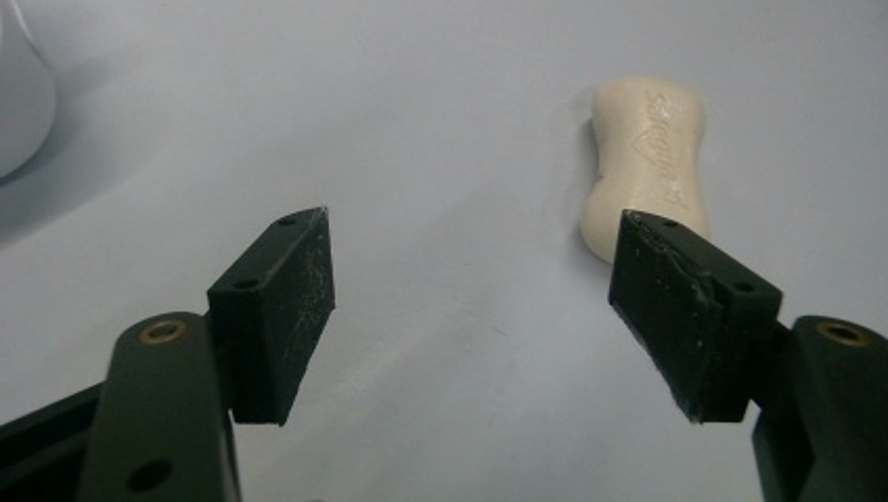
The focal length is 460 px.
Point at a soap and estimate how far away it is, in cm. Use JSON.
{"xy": [648, 160], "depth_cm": 18.1}
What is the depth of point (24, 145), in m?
0.176
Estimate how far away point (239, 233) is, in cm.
18.6
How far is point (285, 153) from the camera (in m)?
0.203
